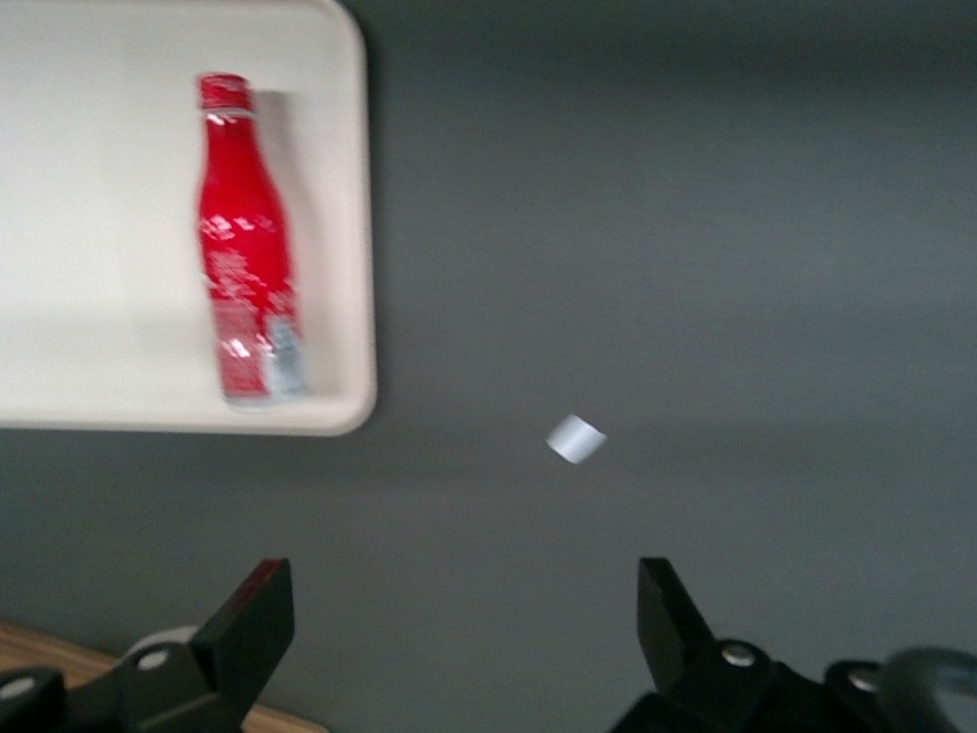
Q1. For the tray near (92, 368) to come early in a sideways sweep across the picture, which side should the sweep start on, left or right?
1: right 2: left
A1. 2

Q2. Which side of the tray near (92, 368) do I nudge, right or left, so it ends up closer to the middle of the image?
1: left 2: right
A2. 1

